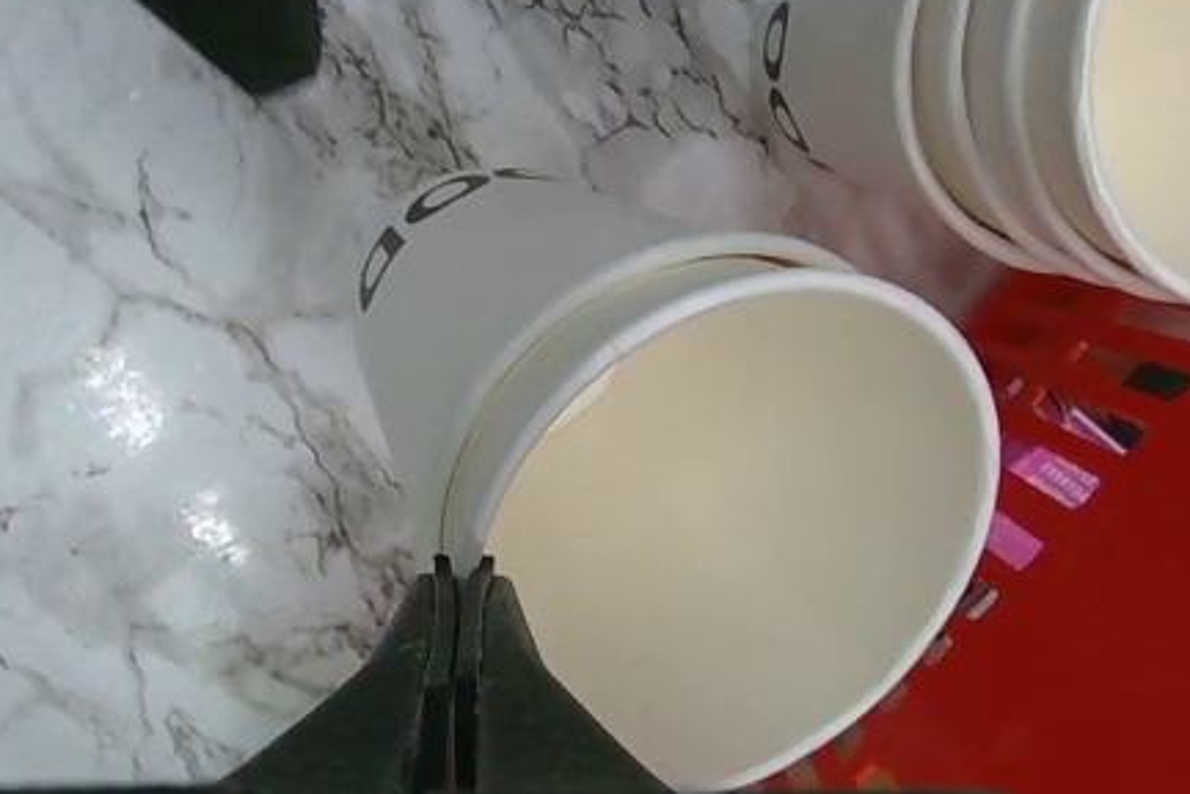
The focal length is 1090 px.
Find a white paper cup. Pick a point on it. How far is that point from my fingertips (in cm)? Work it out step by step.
Where the fingertips would meet: pixel (467, 598), depth ≈ 14.9 cm
White paper cup: pixel (728, 470), depth ≈ 20.2 cm
Ahead = object depth - fingertip depth = 20.2 - 14.9 = 5.3 cm
Right of the fingertips ≈ 4.6 cm
Down from the fingertips ≈ -1.7 cm
Total distance = sqrt(ahead^2 + right^2 + down^2) = sqrt(5.3^2 + 4.6^2 + (-1.7)^2) = 7.2 cm
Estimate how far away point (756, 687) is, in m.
0.185
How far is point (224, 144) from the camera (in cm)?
28.8
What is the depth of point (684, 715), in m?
0.183
